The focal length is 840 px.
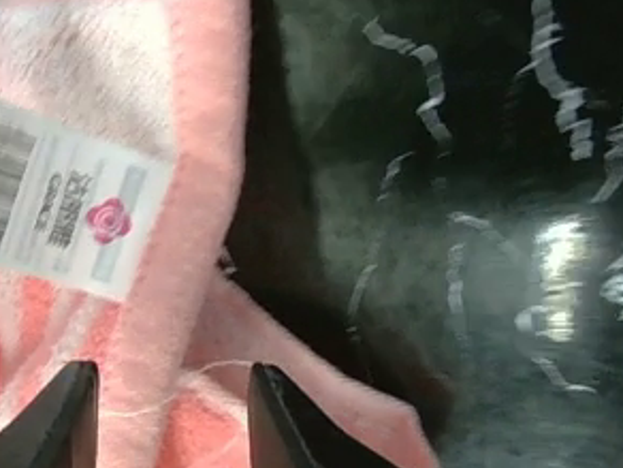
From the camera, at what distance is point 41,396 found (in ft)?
0.40

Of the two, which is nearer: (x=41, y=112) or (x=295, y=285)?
(x=41, y=112)

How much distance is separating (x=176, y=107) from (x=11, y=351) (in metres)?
0.07

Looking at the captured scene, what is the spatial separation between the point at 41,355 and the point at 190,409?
3.5cm

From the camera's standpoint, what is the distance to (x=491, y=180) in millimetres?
169

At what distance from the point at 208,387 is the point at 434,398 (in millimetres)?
53

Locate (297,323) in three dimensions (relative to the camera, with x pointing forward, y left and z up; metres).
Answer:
(0.197, 0.004, -0.021)

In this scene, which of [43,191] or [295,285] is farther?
[295,285]

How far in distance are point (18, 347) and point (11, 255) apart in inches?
1.33

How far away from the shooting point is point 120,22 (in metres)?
0.17

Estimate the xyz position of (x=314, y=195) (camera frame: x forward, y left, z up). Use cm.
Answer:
(18.1, 0.0, 0.8)

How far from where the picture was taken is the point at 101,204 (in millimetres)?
167

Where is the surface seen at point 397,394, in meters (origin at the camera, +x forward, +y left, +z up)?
(0.198, -0.019, -0.037)

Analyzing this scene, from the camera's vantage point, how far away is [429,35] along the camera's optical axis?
0.525ft

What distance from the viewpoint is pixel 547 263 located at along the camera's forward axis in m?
0.17

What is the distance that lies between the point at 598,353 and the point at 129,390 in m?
0.10

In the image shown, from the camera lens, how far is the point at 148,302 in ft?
0.53

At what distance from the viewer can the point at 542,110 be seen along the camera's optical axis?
0.528 ft

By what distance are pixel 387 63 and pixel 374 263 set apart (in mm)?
44

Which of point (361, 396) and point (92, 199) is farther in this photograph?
point (361, 396)

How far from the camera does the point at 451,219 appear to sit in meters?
0.17
